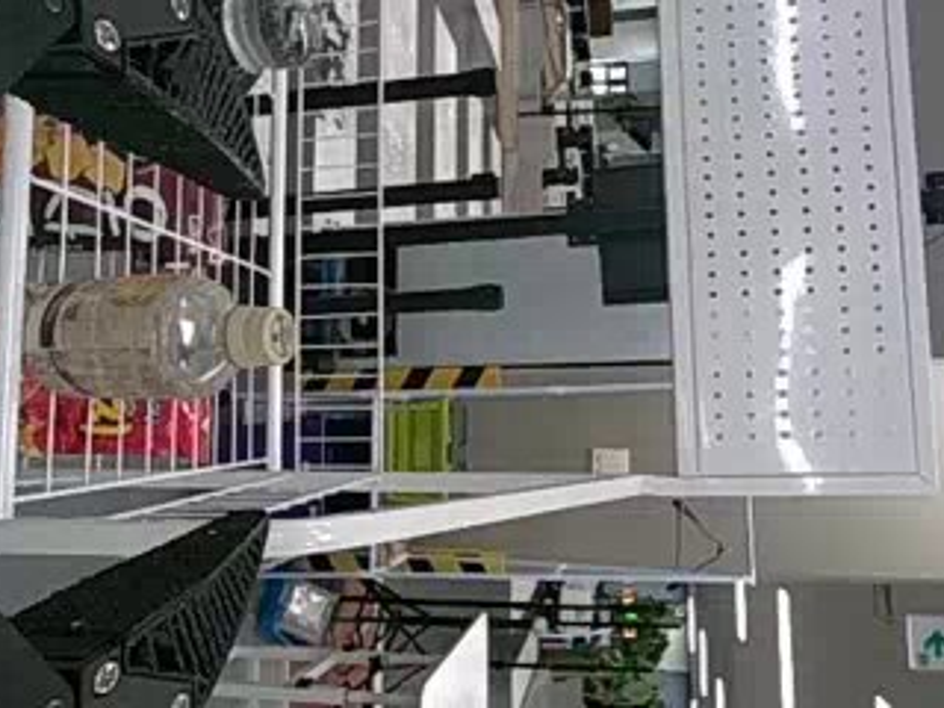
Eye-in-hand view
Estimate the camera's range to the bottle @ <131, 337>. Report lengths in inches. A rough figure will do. 12 inches
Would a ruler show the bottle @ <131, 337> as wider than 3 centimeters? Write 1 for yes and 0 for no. 1
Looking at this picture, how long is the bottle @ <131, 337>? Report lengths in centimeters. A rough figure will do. 13 centimeters
